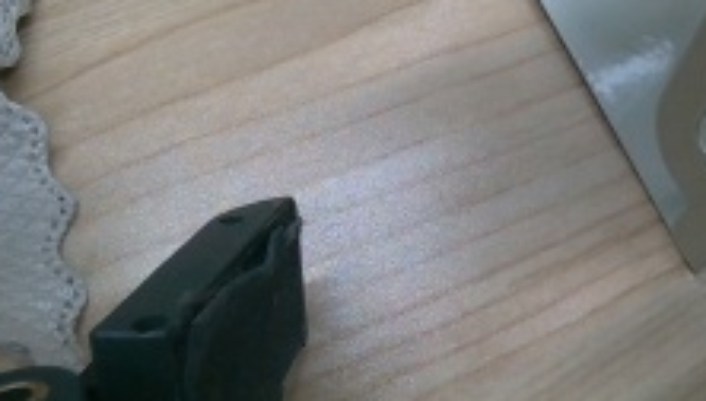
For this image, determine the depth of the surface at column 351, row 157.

Approx. 12.0 centimetres.

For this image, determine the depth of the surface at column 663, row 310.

Approx. 10.5 centimetres.

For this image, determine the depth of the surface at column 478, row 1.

Approx. 13.3 centimetres.

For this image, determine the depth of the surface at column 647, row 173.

Approx. 11.4 centimetres.

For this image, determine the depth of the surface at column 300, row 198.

Approx. 11.8 centimetres.

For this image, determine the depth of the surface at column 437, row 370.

Approx. 10.4 centimetres.

